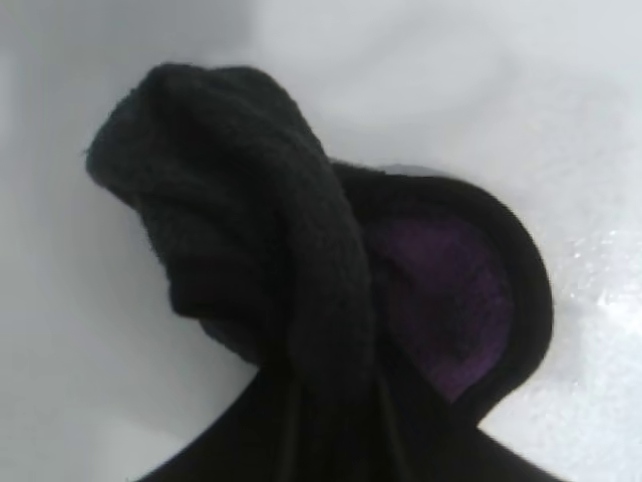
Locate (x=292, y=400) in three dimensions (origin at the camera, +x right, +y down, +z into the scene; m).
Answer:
(-0.005, 0.028, 0.085)

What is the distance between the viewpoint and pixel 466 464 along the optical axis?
2.61 inches

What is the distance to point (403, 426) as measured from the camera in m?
0.077

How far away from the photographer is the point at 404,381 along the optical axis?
9.2cm

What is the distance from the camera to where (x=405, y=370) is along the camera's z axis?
9.6 centimetres

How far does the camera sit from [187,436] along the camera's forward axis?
0.472 feet

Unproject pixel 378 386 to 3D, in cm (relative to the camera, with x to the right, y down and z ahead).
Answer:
(0.9, 2.7, 9.0)

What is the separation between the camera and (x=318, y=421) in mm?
91

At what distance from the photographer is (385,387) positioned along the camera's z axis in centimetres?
8.9

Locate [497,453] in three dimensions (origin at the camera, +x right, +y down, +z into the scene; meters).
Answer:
(0.023, 0.030, 0.070)

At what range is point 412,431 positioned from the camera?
7.6cm

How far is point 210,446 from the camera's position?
0.072 meters
